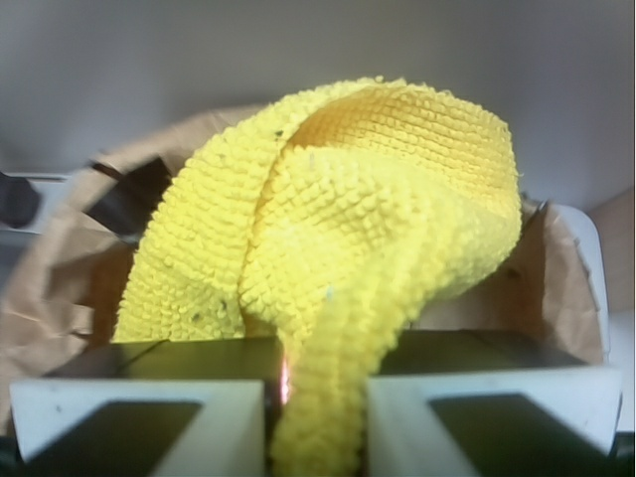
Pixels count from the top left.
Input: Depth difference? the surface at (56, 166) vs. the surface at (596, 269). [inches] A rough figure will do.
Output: 2 in
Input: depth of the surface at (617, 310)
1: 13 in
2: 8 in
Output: 2
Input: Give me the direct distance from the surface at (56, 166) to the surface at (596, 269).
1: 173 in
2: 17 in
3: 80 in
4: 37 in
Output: 2
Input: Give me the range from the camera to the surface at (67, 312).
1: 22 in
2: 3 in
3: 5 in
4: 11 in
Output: 3
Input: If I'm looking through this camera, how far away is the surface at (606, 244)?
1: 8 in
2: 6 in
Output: 1
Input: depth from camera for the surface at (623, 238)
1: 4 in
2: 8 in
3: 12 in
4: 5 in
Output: 2
